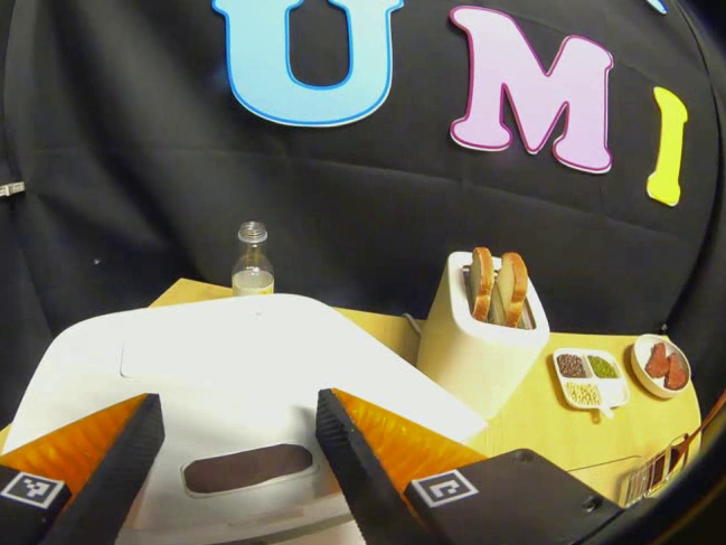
Prompt: Range to the white toaster at 479,339? In centimeters, please. Answer in JSON.
Response: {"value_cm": 35.0}

Prompt: Looking at this photo, what's the depth of the small bottle at 252,262? In centimeters, please. Answer in JSON.
Response: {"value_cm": 45.2}

Prompt: Is the spot at 101,148 in excess of 30 centimetres from the lens? Answer in JSON.
Response: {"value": true}

Prompt: How far is the spot at 143,63 from where the picture was taken? In centimeters, please. Answer in JSON.
Response: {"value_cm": 43.8}

